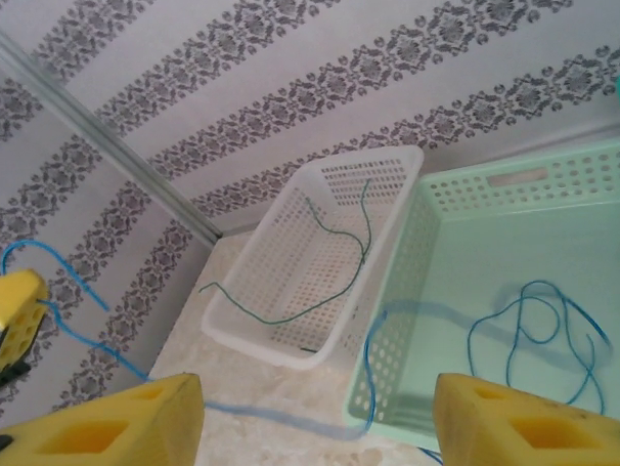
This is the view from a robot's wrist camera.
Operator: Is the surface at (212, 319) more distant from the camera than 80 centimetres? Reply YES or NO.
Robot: NO
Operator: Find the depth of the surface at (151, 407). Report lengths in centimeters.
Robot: 7.4 centimetres
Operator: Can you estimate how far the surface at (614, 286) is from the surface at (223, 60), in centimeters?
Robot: 60.6 centimetres
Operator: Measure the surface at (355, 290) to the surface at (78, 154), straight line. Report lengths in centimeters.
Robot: 67.4 centimetres
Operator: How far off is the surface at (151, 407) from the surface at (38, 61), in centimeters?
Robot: 91.0 centimetres
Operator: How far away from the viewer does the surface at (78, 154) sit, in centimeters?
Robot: 82.0 centimetres
